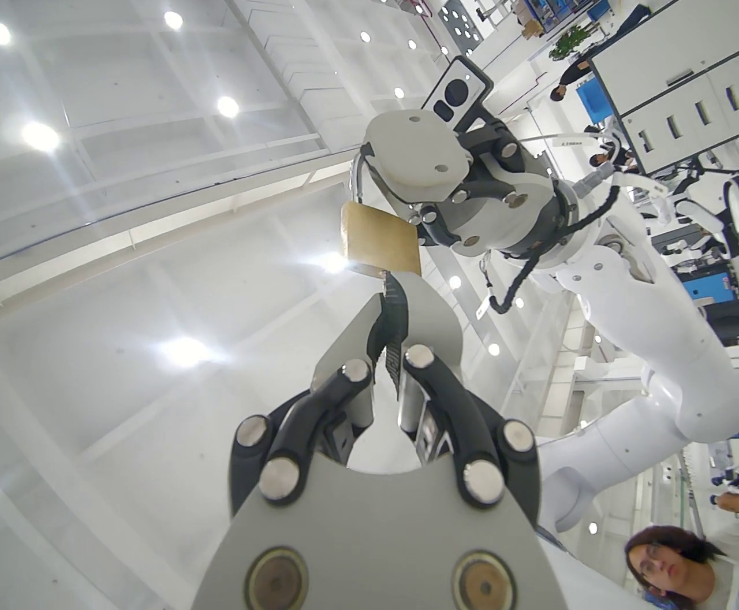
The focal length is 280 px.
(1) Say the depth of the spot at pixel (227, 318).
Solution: 2.44 metres
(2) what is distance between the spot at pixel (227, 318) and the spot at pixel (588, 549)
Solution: 5.32 metres
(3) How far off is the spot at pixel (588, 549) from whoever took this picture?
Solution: 3.32 metres
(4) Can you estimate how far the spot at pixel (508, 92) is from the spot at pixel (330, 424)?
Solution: 6.91 metres
